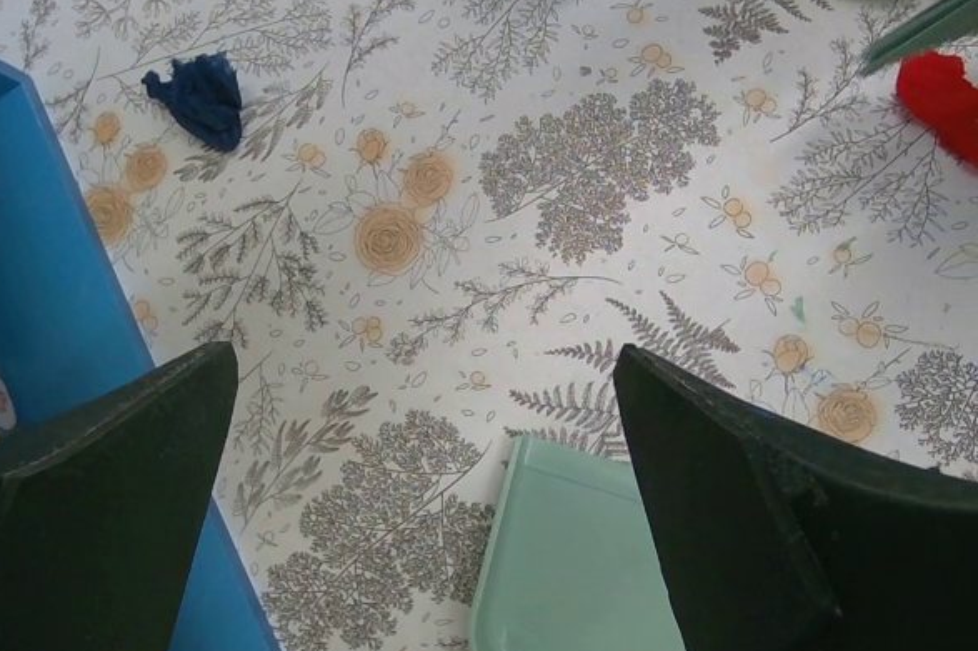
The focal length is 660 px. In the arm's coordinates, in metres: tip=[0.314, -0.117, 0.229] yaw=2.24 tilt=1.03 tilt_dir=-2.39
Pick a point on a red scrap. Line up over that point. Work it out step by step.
Red scrap: pixel (935, 89)
Going straight down, the gripper lands at: (485, 370)
Error right in the image ≈ 0.233 m
Error up in the image ≈ 0.142 m
Image right, in the arm's axes = (cos(yaw), sin(yaw)) = (cos(2.24), sin(2.24)) = (-0.620, 0.784)
Image up, in the arm's axes = (-sin(yaw), cos(yaw)) = (-0.784, -0.620)
Move = error right * image right + error up * image up = 0.233 * (-0.620, 0.784) + 0.142 * (-0.784, -0.620) = (-0.256, 0.095) m
Target = tip + move = (0.314, -0.117) + (-0.256, 0.095) = (0.058, -0.022) m
Distance to move = sqrt((-0.256)^2 + 0.095^2) = 0.273 m
Already lined up (within 0.02 m)? 0.273 >= 0.02, so no
